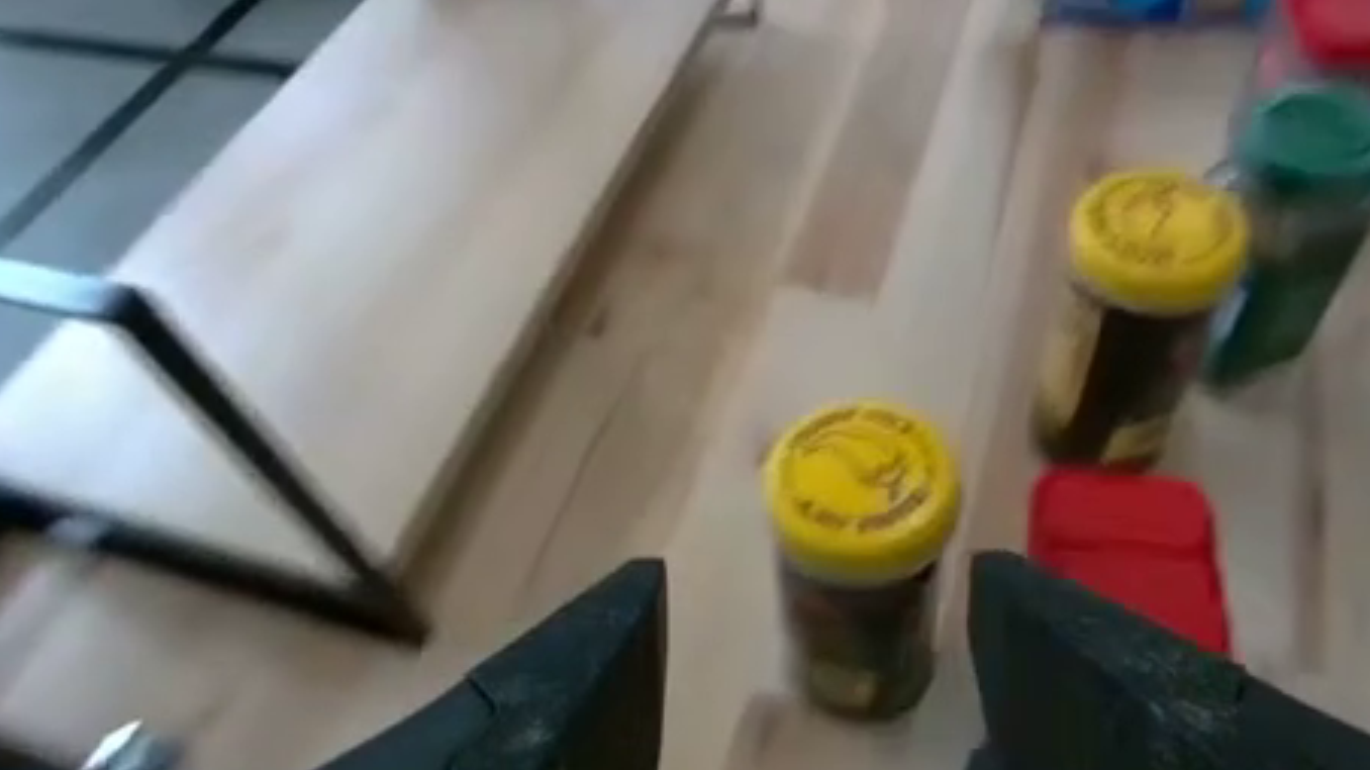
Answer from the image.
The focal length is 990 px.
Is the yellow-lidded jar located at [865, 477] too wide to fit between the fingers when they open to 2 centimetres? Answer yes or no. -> Yes.
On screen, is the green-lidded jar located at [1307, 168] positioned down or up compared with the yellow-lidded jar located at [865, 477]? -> Up.
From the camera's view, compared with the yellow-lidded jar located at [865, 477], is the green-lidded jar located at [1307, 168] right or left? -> Right.
